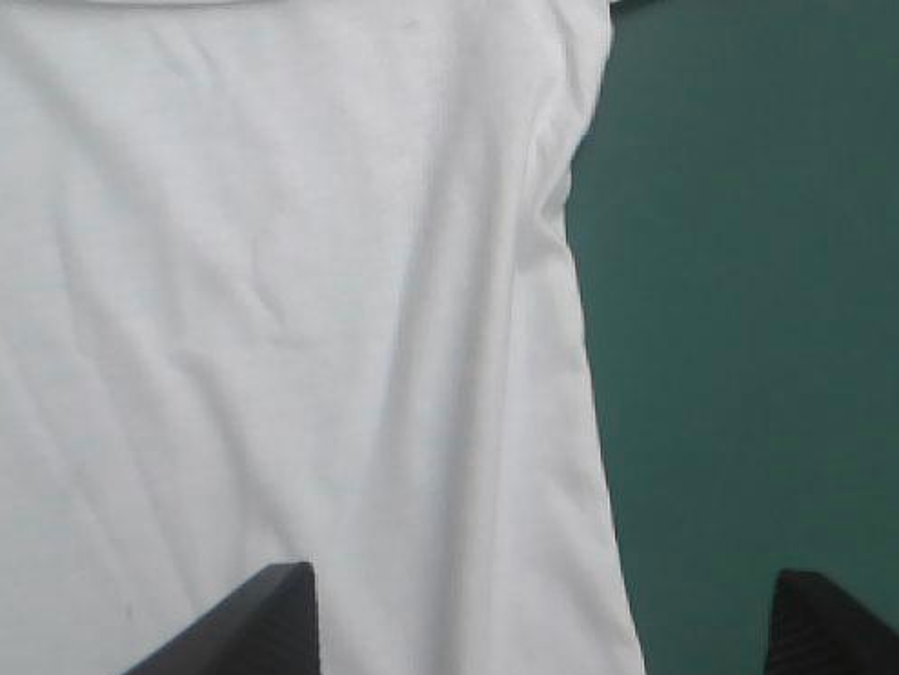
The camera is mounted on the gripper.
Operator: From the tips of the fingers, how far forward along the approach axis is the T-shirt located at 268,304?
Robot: 5.2 inches.
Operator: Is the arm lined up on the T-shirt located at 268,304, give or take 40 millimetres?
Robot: No.
